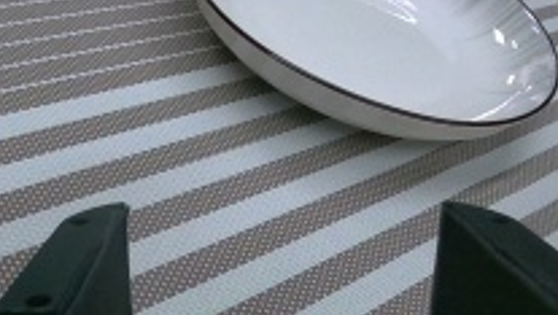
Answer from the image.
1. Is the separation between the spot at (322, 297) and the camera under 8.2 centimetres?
Nope.
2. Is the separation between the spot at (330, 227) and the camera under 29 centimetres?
Yep.
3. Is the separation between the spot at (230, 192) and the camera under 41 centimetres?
Yep.
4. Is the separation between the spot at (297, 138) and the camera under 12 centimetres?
Nope.
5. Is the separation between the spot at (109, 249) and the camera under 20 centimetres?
Yep.
